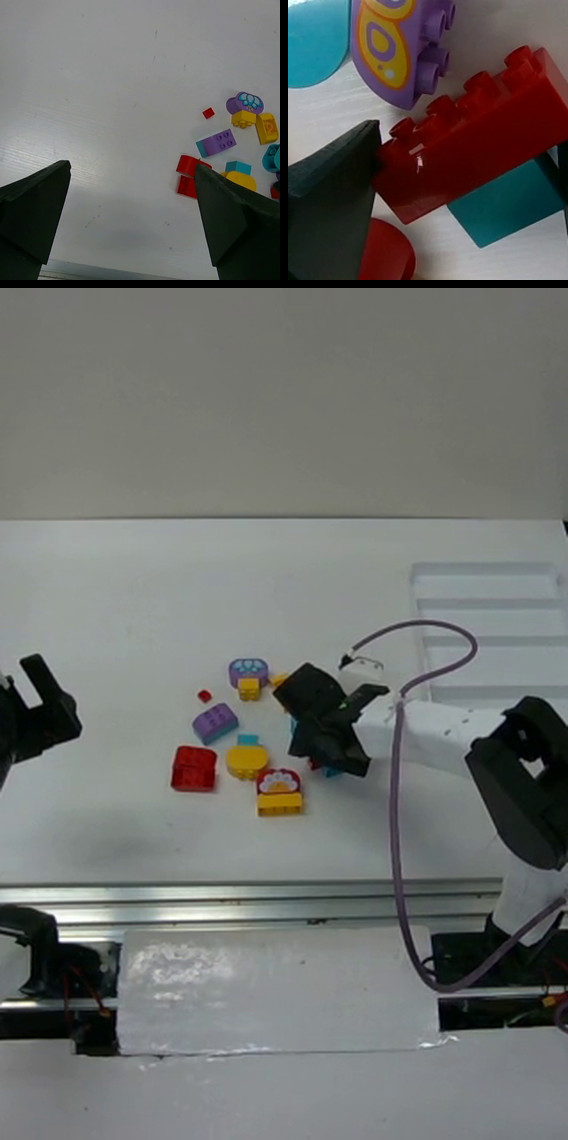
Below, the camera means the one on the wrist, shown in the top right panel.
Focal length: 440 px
the teal block located at (508, 207) length ... 1.3 inches
the teal block located at (508, 207) depth estimate ... 5.3 inches
